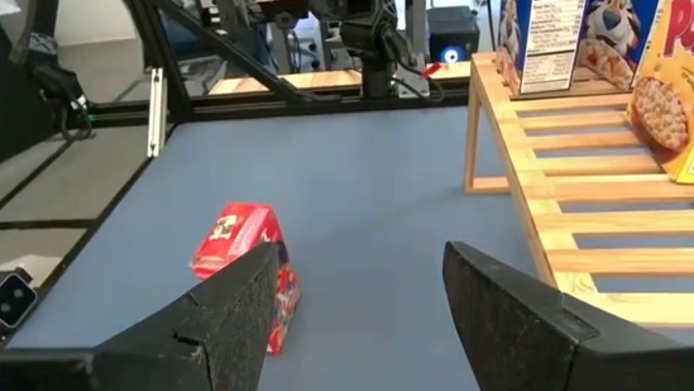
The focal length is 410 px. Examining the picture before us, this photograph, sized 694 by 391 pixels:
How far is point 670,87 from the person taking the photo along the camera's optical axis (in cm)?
24.5

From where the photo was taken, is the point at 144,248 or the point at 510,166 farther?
the point at 144,248

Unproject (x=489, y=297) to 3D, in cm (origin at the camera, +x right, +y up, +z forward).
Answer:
(2.9, -2.1, 8.4)

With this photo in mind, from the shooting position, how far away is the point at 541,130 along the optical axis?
30.1 centimetres

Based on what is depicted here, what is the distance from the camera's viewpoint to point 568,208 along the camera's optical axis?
0.25 m

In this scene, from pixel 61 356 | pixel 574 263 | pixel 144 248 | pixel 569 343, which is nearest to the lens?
pixel 61 356

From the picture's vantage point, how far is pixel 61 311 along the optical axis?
432mm

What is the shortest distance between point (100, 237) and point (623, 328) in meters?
0.59

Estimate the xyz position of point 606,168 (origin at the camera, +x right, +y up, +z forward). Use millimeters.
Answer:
(160, 16, 260)

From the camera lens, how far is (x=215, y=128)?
0.73m

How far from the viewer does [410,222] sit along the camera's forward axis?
0.50 meters

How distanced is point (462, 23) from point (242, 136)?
1.71m

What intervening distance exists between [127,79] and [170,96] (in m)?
3.16

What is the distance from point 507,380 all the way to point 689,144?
0.23 meters

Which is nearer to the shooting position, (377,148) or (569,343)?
(569,343)

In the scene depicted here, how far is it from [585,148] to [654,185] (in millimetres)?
45

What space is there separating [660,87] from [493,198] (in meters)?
0.27

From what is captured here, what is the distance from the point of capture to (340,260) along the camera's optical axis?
46.1cm

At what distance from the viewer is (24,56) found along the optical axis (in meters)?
0.68

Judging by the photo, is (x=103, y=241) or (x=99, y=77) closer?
(x=103, y=241)

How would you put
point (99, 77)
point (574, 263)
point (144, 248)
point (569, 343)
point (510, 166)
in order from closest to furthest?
point (569, 343), point (574, 263), point (510, 166), point (144, 248), point (99, 77)

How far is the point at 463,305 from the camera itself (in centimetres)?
9.6

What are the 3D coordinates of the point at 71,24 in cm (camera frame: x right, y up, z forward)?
(-284.4, 176.3, 409.4)
